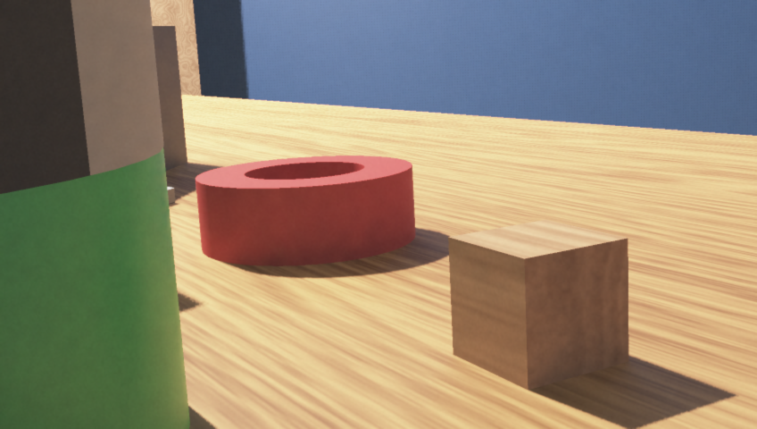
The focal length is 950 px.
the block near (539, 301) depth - 14.1 cm
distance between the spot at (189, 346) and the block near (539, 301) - 6.7 cm
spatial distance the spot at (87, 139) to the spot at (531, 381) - 7.5 cm
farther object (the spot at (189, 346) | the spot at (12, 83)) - the spot at (189, 346)
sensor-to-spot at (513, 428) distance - 12.9 cm
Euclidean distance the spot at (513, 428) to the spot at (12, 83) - 7.7 cm
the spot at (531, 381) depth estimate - 14.3 cm
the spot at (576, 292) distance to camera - 14.4 cm
